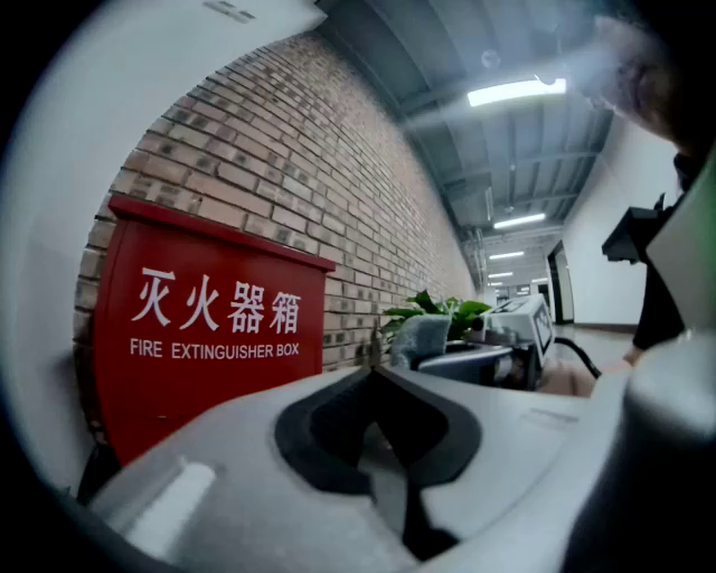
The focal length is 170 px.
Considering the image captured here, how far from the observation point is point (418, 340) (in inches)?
5.24

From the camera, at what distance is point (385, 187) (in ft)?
3.24

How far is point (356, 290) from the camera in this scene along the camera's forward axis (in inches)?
27.40

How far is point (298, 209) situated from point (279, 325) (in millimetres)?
409

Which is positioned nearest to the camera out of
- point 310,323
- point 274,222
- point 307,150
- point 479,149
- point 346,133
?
point 310,323

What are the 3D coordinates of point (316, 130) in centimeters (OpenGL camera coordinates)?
(-20.4, 66.6, -56.7)

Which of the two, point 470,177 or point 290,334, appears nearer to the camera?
point 290,334

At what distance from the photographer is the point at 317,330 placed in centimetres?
30.1

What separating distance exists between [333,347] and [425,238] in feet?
4.44

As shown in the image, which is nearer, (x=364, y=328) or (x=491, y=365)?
(x=491, y=365)

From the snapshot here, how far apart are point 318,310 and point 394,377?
0.24m

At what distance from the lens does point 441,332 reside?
0.14 metres

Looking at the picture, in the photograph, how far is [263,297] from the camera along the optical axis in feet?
0.75

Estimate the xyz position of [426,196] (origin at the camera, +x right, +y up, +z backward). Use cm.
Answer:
(75.3, 104.1, -180.6)

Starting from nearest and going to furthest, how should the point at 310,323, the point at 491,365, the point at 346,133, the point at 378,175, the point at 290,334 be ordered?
the point at 491,365 < the point at 290,334 < the point at 310,323 < the point at 346,133 < the point at 378,175

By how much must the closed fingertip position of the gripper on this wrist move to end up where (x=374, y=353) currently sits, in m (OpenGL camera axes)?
(0.043, -0.269, -0.640)

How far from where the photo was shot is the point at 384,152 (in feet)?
3.45

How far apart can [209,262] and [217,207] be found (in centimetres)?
26.7

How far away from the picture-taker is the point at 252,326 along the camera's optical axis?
0.21 metres

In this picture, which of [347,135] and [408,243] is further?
[408,243]

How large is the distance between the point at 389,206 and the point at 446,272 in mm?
1523

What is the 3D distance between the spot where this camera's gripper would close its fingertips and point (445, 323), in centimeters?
7.0

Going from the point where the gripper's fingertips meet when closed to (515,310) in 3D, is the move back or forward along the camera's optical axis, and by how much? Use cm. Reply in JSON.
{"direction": "forward", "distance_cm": 5.2}

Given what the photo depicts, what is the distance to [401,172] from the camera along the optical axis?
1.25 metres

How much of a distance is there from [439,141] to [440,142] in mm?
23

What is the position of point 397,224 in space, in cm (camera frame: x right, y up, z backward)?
(22.6, 39.2, -106.3)

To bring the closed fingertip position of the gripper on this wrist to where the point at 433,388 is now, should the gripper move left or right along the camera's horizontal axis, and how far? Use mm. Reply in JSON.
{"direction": "right", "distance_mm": 26}
